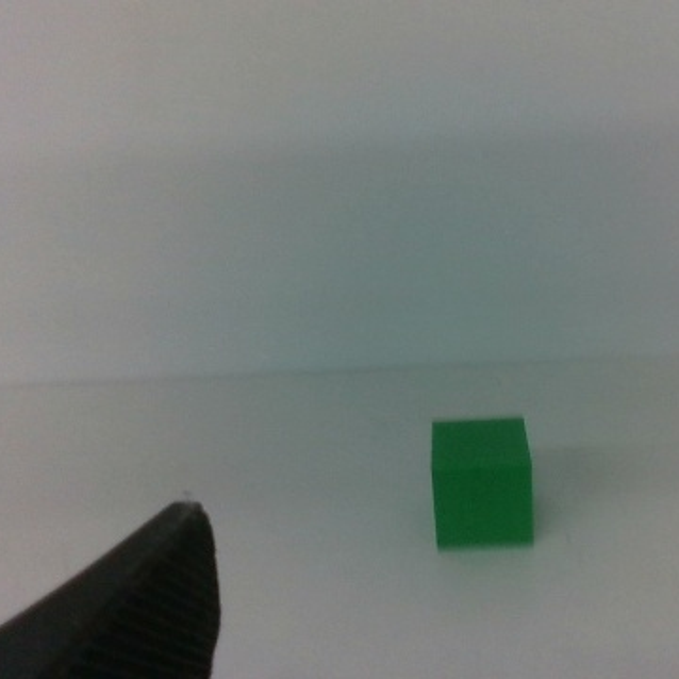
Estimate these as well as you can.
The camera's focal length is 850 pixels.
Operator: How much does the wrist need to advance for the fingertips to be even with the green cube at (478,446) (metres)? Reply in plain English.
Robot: Along the gripper's pointing direction, the green cube at (478,446) lies ahead of the fingertips by 0.294 metres.
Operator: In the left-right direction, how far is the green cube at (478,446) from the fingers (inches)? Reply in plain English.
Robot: Relative to the jaws, the side-to-side position of the green cube at (478,446) is 0.7 inches right.
